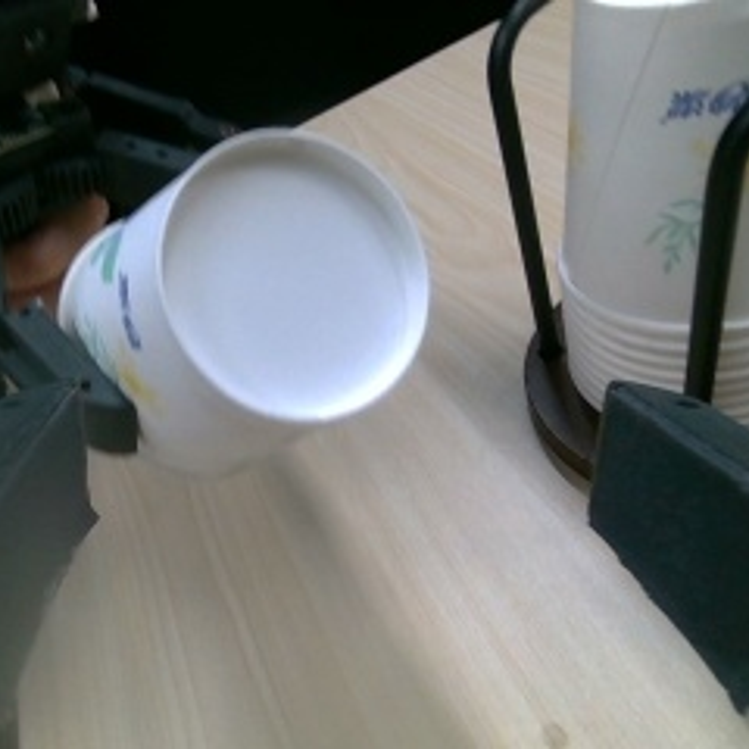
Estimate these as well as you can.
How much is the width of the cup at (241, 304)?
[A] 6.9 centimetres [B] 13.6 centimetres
[A] 6.9 centimetres
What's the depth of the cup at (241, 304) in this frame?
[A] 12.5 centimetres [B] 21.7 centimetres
[A] 12.5 centimetres
